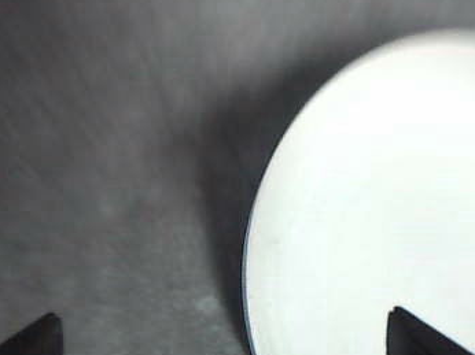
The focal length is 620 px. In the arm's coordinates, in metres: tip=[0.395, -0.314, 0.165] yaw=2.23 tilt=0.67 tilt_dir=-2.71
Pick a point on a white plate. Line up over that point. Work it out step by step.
White plate: at (459, 181)
Spot straight below the gripper: (169, 347)
Error right in the image ≈ 0.132 m
Error up in the image ≈ 0.075 m
Image right, in the arm's axes = (cos(yaw), sin(yaw)) = (cos(2.23), sin(2.23)) = (-0.612, 0.790)
Image up, in the arm's axes = (-sin(yaw), cos(yaw)) = (-0.790, -0.612)
Move = error right * image right + error up * image up = 0.132 * (-0.612, 0.790) + 0.075 * (-0.790, -0.612) = (-0.140, 0.058) m
Goal = tip + move = (0.395, -0.314) + (-0.140, 0.058) = (0.255, -0.256) m
Distance to move = sqrt((-0.140)^2 + 0.058^2) = 0.152 m
Lined up already (within 0.02 m)? 0.152 >= 0.02, so no
